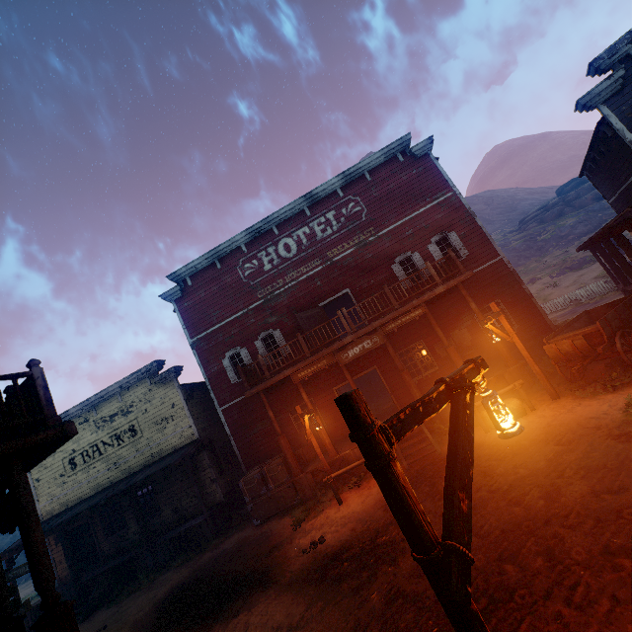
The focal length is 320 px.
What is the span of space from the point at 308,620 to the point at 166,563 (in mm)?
11410

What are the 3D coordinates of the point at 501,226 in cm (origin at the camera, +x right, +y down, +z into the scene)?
(3867, -1867, 6600)

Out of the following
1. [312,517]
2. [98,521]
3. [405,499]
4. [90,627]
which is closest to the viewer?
[405,499]

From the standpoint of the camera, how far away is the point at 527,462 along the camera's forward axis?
7031 millimetres

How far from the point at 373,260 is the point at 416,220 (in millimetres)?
2918

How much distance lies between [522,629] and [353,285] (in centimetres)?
1346

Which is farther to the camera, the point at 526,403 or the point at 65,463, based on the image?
the point at 65,463

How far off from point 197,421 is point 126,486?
13.1ft

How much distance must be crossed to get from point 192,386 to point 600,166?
23.1 m

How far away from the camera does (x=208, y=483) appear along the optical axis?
15.8 m

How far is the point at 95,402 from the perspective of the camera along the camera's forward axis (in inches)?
680

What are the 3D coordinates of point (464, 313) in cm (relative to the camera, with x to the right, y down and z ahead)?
(704, -12, 1498)

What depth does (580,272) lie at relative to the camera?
31484 mm

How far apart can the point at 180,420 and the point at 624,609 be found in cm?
1690

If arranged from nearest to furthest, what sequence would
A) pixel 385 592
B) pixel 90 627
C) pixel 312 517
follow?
pixel 385 592 → pixel 312 517 → pixel 90 627

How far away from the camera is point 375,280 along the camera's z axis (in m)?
15.9

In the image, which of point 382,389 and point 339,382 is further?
point 382,389

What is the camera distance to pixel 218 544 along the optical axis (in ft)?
42.0

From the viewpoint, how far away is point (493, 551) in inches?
200

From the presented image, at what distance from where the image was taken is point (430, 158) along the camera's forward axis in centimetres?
1636

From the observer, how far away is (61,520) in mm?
14492

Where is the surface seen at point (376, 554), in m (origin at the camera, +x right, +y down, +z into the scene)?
(1.27, 5.00, 6.63)

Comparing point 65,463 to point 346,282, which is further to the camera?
point 65,463
